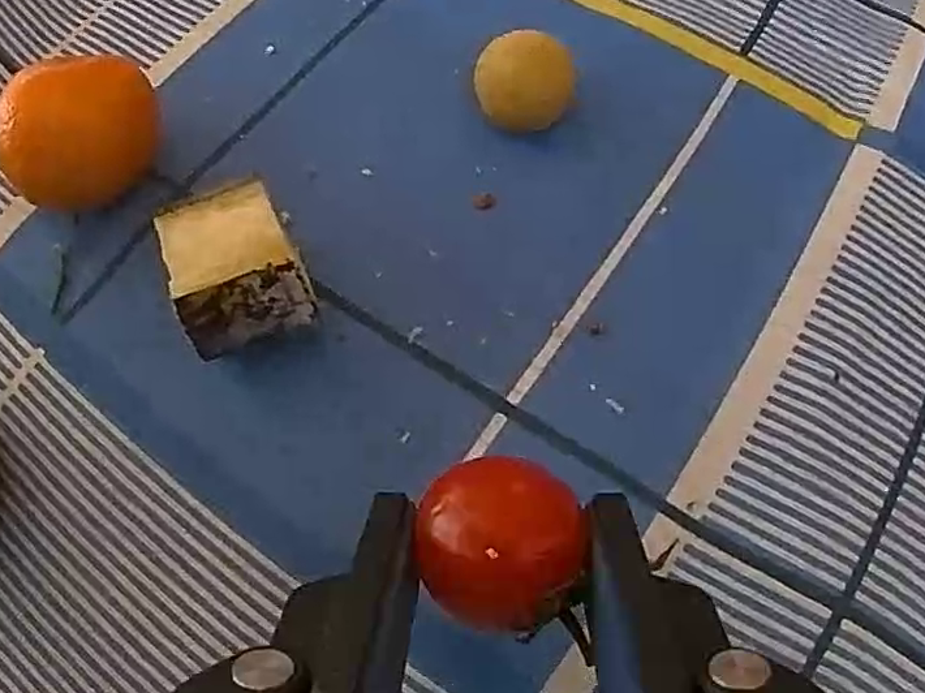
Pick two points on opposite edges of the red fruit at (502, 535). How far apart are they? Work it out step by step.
True size: about 2.6 cm
Endpoints: (501, 632), (504, 456)
Size in pixels = sqrt((504 - 501)^2 + (632 - 456)^2) = 176 px
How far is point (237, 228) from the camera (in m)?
0.145
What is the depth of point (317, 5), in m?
0.211
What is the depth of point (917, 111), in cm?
18.8
